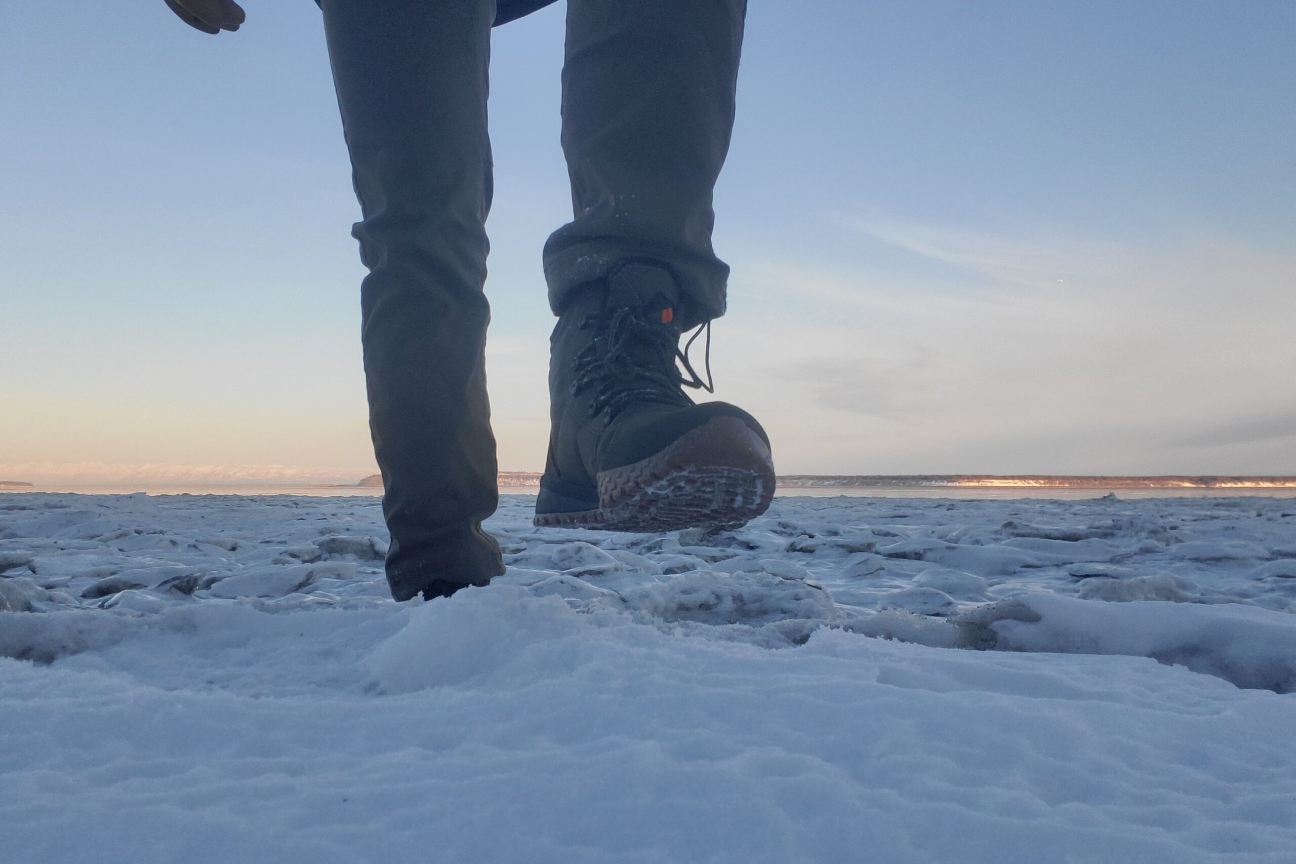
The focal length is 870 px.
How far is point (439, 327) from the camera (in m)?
0.56
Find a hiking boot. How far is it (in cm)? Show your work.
Pixel: (642, 419)
Edge pixels: (584, 289), (688, 525)
Span in pixels = sqrt((688 - 584)^2 + (525 - 289)^2) = 258 px
True span: about 17.0 cm
Distance = focal length * true span / span in pixels = 870 * 17.0 / 258 = 57.3 cm
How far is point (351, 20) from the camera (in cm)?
53.9
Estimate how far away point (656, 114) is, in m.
0.57
